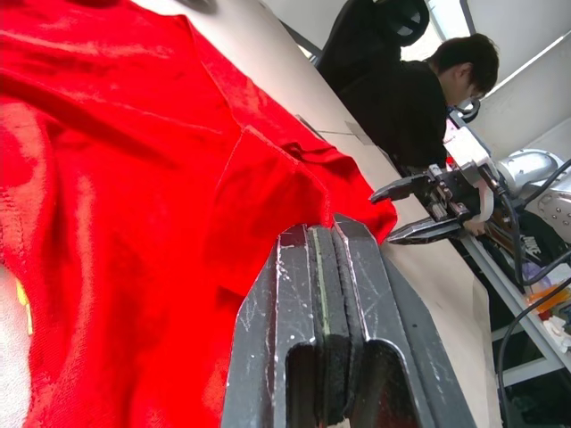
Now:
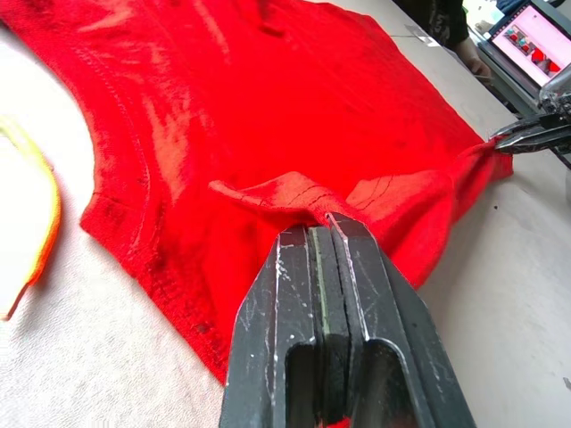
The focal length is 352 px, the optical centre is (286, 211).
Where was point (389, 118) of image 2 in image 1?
hidden
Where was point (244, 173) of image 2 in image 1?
[149, 291]
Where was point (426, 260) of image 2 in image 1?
hidden
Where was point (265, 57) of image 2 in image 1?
[206, 147]
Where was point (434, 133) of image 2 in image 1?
hidden
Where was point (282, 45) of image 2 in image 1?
[227, 135]
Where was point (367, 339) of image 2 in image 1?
on the gripper
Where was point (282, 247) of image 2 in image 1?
on the gripper
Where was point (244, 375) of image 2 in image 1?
on the gripper
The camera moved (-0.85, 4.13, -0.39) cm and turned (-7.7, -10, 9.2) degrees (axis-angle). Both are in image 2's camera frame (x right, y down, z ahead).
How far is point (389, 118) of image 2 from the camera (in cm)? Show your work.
Same point in image 1: hidden, so can't triangulate
Estimated depth ≈ 31.2 cm
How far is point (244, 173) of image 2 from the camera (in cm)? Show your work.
Same point in image 1: (149, 291)
Lens distortion: small
With the camera's turn undone = (149, 291) rotated by (7.7, 10, -9.2) degrees = (228, 255)
Disparity in y = 255 − 173 = 82 px
Pixels from centre = 255 − 211 = 44 px
Depth = (focal length × move down − pixels from centre × move ahead) / disparity = (352 × 4.13 − 44 × (-0.39)) / 82 = (1453.76 − (-17.16)) / 82 = 1470.92 / 82 = 17.9 cm
